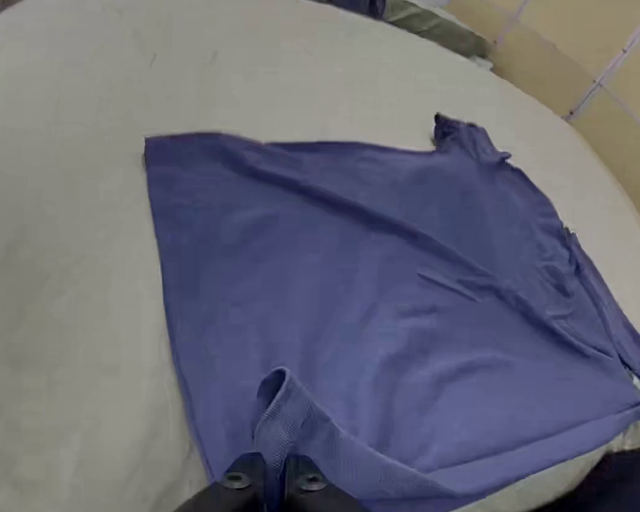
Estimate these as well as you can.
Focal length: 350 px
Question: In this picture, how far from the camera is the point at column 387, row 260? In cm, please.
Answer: 31.1

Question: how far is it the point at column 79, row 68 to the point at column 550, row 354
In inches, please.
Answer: 26.6

